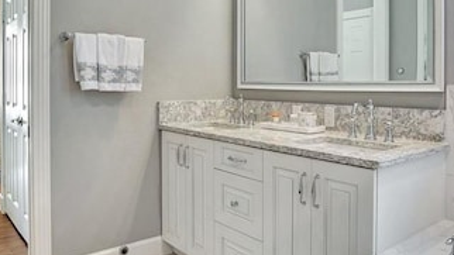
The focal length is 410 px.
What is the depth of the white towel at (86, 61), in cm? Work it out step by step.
Edge pixels: (85, 33), (85, 90)
Real size ≈ 32.9 cm
Size in pixels = 90 - 33 = 57 px
Depth = focal length × real size / size in pixels = 410 × 32.9 / 57 = 236.6 cm
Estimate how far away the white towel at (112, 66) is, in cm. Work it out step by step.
Edge pixels: (111, 34), (111, 91)
Real size ≈ 34.0 cm
Size in pixels = 91 - 34 = 57 px
Depth = focal length × real size / size in pixels = 410 × 34.0 / 57 = 244.6 cm
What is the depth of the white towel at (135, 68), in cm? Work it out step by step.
Edge pixels: (134, 37), (134, 91)
Real size ≈ 33.7 cm
Size in pixels = 91 - 37 = 54 px
Depth = focal length × real size / size in pixels = 410 × 33.7 / 54 = 255.9 cm
